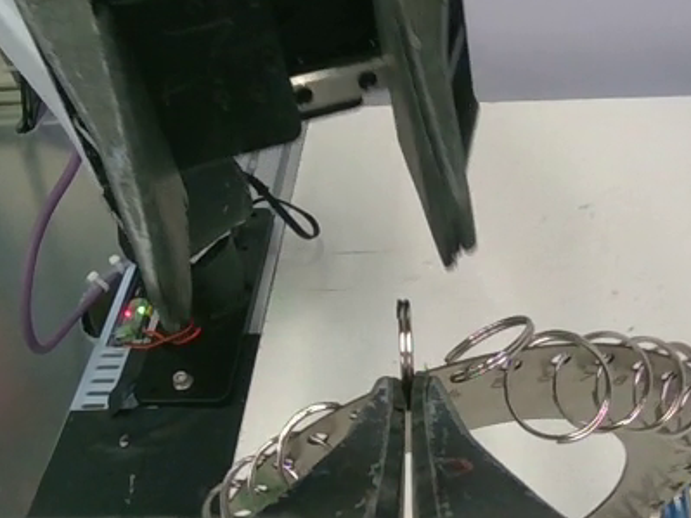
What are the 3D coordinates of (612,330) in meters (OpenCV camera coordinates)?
(0.193, 0.051, 0.522)

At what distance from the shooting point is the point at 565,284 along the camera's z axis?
55.8 cm

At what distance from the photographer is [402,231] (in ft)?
2.051

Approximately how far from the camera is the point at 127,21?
211mm

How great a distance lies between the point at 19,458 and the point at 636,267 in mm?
466

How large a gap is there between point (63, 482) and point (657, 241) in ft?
1.539

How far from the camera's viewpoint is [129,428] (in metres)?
0.528

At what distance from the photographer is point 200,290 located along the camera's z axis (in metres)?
0.588

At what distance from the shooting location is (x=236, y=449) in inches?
19.80

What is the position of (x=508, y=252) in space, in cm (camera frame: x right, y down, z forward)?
(13.2, -0.5, 59.2)

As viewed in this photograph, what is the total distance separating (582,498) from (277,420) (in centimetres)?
20.8

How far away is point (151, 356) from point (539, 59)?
1.550 ft

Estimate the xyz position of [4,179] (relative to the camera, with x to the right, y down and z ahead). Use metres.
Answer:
(-0.326, -0.075, 0.758)

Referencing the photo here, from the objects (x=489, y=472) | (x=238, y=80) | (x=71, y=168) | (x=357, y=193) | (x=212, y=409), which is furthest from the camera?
(x=71, y=168)

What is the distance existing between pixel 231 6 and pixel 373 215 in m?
0.438

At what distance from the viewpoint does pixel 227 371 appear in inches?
21.47

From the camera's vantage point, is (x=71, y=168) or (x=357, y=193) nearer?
(x=357, y=193)

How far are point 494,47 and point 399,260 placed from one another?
0.916 ft

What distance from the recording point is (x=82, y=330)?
23.71 inches

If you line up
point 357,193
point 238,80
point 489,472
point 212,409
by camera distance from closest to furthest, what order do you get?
point 489,472 < point 238,80 < point 212,409 < point 357,193

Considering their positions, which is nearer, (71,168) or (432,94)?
(432,94)

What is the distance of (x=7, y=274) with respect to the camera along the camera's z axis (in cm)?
65.9
